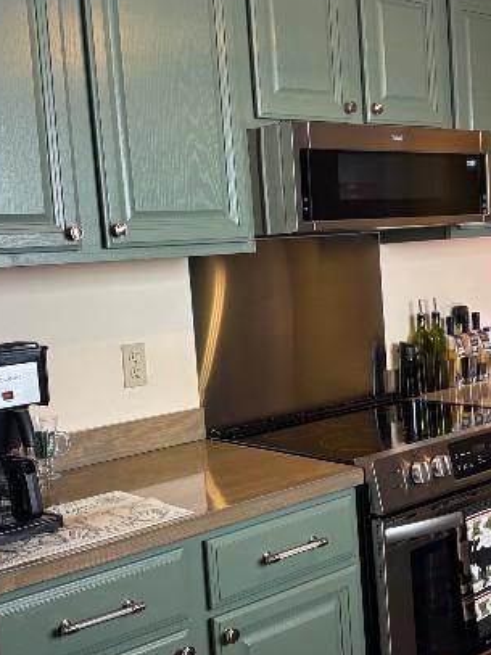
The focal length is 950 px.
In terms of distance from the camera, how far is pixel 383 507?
7.25ft

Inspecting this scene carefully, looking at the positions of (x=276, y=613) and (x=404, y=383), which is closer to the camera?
(x=276, y=613)

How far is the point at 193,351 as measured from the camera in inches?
108

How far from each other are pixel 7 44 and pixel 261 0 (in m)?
0.74

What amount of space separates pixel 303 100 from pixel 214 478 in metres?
1.06

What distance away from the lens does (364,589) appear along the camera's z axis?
7.38 ft

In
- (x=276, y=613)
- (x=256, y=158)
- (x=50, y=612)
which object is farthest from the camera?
(x=256, y=158)

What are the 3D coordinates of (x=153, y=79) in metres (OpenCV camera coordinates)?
(-0.22, -0.59, 2.29)

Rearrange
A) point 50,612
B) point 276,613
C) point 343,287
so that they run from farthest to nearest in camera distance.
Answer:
1. point 343,287
2. point 276,613
3. point 50,612

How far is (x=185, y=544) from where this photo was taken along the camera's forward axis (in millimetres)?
1928

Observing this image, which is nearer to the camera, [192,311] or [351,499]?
[351,499]

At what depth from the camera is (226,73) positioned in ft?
7.94

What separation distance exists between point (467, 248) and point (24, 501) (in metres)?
2.23

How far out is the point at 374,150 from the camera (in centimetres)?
262

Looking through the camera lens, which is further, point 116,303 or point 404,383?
point 404,383

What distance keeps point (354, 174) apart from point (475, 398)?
0.88 m

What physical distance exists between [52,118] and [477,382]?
1818mm

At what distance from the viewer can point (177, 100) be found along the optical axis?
233cm

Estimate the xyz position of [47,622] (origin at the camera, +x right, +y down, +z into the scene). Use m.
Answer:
(-0.35, 0.53, 1.73)

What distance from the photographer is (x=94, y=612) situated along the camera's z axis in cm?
179

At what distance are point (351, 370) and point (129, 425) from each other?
0.86 meters

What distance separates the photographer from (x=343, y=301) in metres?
3.10

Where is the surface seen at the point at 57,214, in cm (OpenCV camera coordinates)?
(-41, -25, 213)
